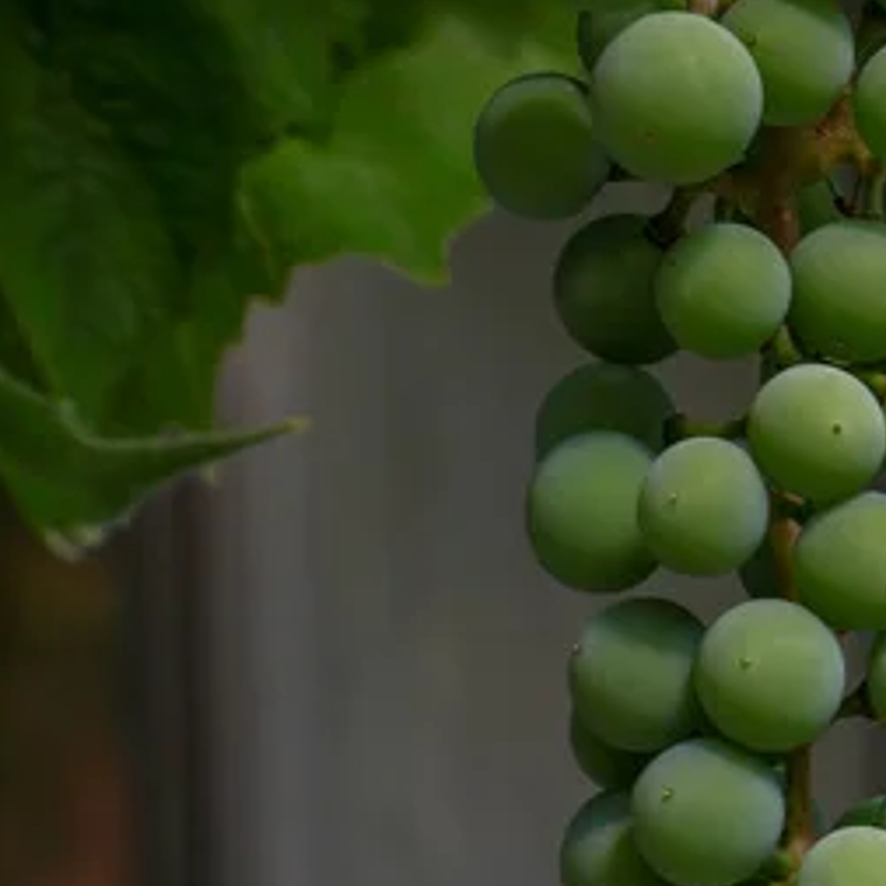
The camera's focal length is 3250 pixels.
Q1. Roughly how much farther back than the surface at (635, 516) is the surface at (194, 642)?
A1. 185 mm

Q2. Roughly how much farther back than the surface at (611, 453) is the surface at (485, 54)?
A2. 44 mm

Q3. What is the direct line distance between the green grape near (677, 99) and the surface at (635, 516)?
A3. 34 mm

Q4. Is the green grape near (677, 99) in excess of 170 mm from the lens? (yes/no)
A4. Yes

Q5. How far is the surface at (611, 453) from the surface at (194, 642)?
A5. 197 mm

